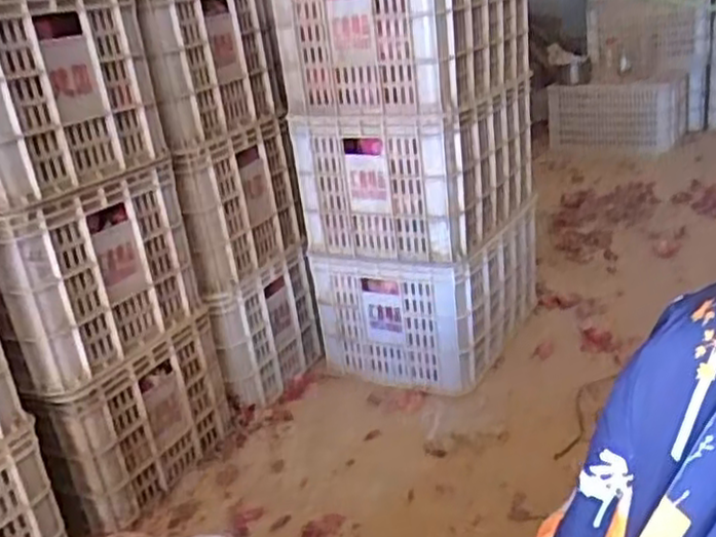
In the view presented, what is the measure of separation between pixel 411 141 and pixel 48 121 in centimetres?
57.9

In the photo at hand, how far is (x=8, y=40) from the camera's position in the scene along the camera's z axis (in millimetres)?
1101

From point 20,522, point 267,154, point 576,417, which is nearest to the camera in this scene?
point 20,522

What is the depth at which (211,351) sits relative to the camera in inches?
56.06

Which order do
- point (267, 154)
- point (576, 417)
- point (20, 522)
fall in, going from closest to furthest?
point (20, 522)
point (576, 417)
point (267, 154)

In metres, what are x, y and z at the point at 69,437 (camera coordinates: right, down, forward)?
(-0.448, 0.264, 1.209)

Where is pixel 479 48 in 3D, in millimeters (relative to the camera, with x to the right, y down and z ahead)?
(220, -399, 1381)

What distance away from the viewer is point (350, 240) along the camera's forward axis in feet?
4.880

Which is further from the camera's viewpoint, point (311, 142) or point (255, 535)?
point (311, 142)

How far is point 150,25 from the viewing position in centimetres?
135.8

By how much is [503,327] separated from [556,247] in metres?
0.642

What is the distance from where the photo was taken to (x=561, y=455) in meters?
1.295

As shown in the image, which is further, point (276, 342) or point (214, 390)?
point (276, 342)

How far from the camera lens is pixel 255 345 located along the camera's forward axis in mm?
1538

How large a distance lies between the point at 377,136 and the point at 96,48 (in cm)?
48.0

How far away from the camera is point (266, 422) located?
1499 millimetres

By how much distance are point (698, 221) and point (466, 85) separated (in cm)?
120.3

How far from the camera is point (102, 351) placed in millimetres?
1225

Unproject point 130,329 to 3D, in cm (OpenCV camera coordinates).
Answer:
(-36.9, 9.9, 126.7)

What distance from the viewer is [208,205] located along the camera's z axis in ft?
4.657

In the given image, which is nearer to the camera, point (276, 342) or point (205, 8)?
point (205, 8)

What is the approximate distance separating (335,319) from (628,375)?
127.7 cm

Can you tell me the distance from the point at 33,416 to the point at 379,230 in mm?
662
